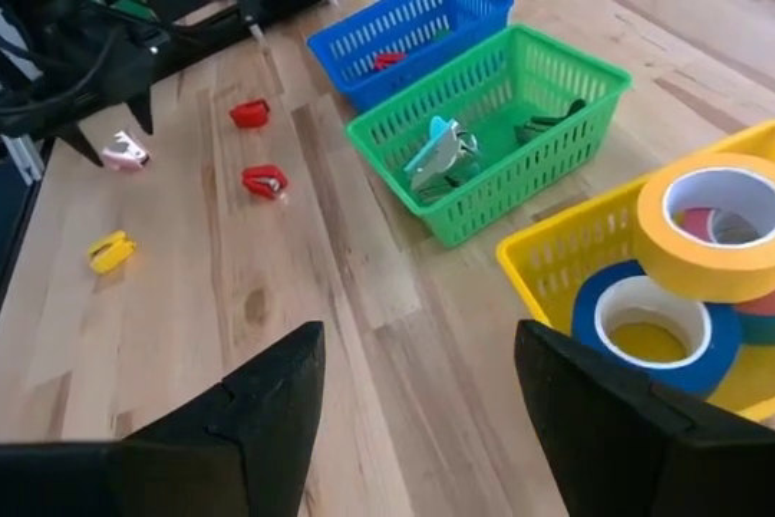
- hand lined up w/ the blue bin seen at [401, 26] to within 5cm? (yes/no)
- No.
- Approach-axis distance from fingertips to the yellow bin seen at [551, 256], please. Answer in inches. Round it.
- 5in.
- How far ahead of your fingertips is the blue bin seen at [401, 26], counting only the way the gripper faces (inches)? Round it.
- 16in.
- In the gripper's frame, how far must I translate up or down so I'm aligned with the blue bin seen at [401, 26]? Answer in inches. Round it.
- 4in up.
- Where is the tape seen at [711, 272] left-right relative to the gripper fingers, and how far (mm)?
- 112mm to the right.
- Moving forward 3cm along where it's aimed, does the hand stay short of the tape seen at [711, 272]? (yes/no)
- Yes.
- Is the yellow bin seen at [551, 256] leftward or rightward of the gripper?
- Right.
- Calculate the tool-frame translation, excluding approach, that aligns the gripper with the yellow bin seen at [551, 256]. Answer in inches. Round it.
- 3in to the right, 1in down.
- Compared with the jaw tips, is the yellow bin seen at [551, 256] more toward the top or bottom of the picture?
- Top.
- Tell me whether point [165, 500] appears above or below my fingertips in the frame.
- Below.
